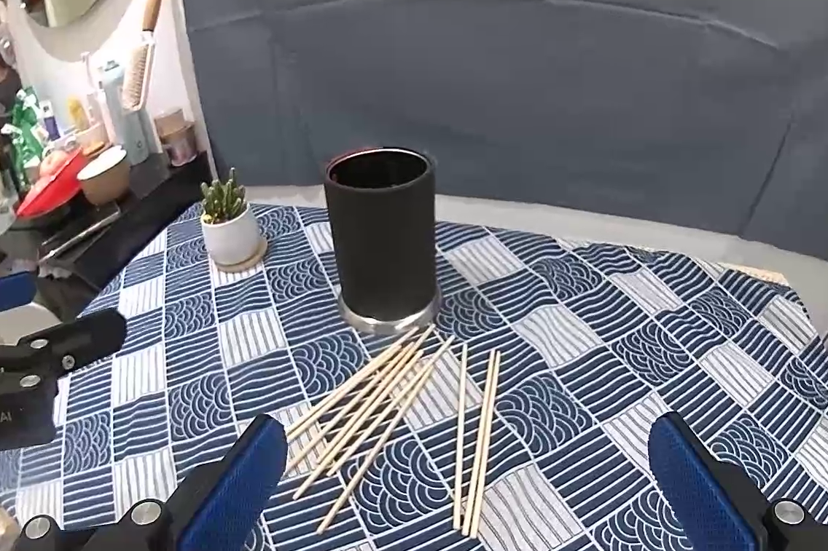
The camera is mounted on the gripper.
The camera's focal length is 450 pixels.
Depth-wise, the white pot or the black holder cup: which comes first?
black holder cup
How long is the black holder cup, measured along its longest visible side, in meters?
0.197
Estimate the black holder cup's real width, not how big it looks in the image. Answer in meters.
0.100
